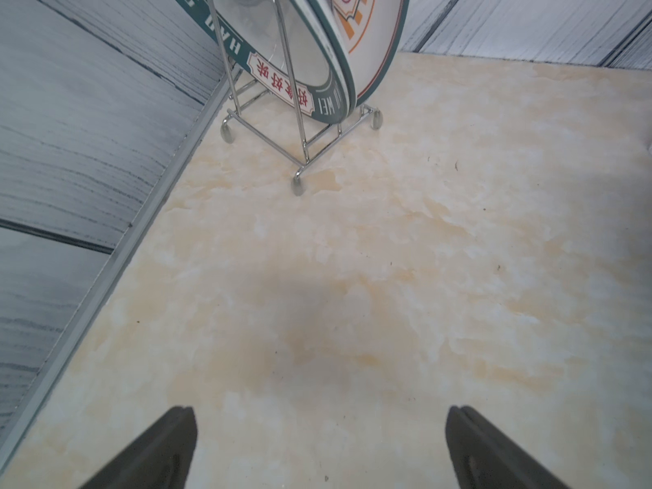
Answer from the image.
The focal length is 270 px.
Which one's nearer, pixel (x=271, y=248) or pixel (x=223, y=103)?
Pixel (x=271, y=248)

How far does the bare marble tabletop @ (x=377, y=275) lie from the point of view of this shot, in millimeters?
Approximately 225 millimeters

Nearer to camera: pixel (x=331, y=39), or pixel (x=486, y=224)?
Pixel (x=331, y=39)

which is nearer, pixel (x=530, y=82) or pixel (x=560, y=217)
Pixel (x=560, y=217)

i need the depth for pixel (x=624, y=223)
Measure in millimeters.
Approximately 245 millimeters

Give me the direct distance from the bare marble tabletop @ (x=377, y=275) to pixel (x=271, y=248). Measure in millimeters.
Approximately 93 millimeters

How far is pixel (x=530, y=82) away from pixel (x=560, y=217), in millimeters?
Approximately 179 millimeters

